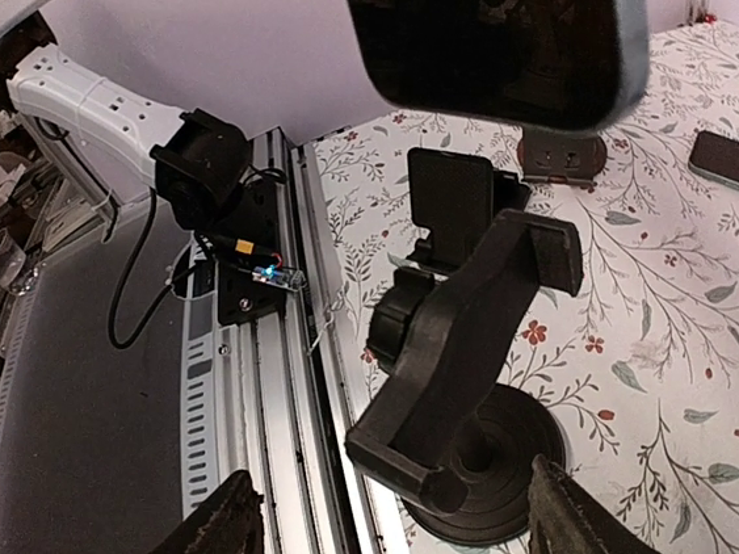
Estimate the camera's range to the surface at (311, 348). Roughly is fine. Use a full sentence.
Along the camera's viewing axis, the surface at (311, 348) is 37 cm out.
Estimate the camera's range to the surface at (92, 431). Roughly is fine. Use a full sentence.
Along the camera's viewing axis, the surface at (92, 431) is 39 cm out.
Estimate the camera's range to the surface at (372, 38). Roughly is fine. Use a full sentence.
Along the camera's viewing axis, the surface at (372, 38) is 9 cm out.
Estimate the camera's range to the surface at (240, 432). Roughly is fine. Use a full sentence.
Along the camera's viewing axis, the surface at (240, 432) is 34 cm out.
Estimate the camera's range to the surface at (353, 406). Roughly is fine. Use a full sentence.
Along the camera's viewing axis, the surface at (353, 406) is 33 cm out.
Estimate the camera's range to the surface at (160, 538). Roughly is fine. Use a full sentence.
Along the camera's viewing axis, the surface at (160, 538) is 30 cm out.
